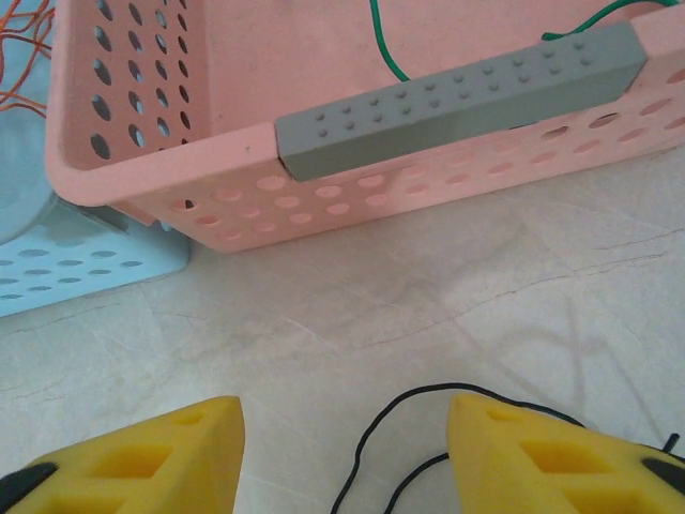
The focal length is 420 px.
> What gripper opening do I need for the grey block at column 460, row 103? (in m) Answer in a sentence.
In reality, the grey block at column 460, row 103 is 0.016 m wide.
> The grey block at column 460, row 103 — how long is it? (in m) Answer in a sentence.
From one end to the other, the grey block at column 460, row 103 is roughly 0.079 m.
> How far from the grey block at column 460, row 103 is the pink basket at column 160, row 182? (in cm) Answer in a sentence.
Going straight from the pink basket at column 160, row 182 to the grey block at column 460, row 103 covers 7.2 cm.
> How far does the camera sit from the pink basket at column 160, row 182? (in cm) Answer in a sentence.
From the viewpoint of this photo, the pink basket at column 160, row 182 is 10.2 cm away.
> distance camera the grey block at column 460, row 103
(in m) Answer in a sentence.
From the lens, the grey block at column 460, row 103 is about 0.091 m away.
